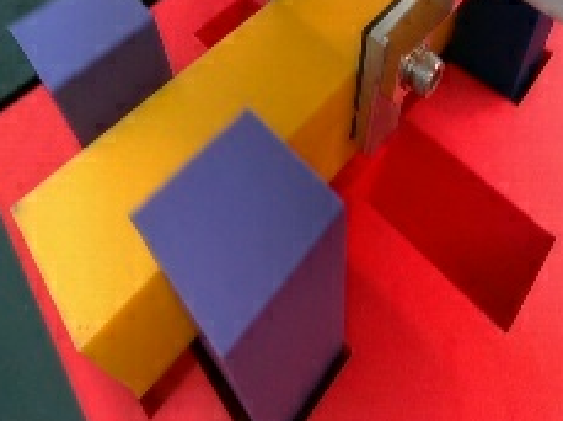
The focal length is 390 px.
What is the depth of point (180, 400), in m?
0.108
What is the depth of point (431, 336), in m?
0.113
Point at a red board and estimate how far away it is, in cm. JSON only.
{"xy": [429, 402], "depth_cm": 10.5}
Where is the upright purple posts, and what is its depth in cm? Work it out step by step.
Location: (244, 254)
Opposite edges: (193, 320), (345, 245)
Span in pixels = √((345 - 193)² + (320 - 245)²) = 169 px
Physical span ≈ 3.1 cm
Distance = focal length × physical span / span in pixels = 390 × 3.1 / 169 = 7.2 cm
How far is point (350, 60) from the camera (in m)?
0.117
